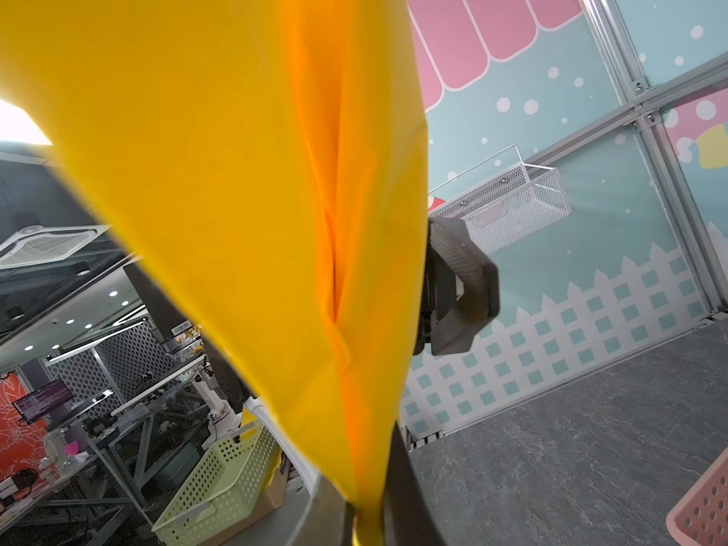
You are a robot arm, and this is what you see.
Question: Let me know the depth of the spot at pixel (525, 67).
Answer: around 61.9 centimetres

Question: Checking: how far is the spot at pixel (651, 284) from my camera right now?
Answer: around 65.6 centimetres

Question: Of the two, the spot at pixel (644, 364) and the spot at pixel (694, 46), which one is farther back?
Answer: the spot at pixel (644, 364)

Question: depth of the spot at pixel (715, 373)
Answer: around 49.1 centimetres

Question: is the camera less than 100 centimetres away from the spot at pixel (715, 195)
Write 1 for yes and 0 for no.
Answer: 1

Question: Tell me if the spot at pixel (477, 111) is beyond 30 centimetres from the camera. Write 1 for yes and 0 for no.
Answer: 1

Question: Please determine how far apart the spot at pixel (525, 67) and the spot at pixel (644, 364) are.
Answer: around 60.1 centimetres

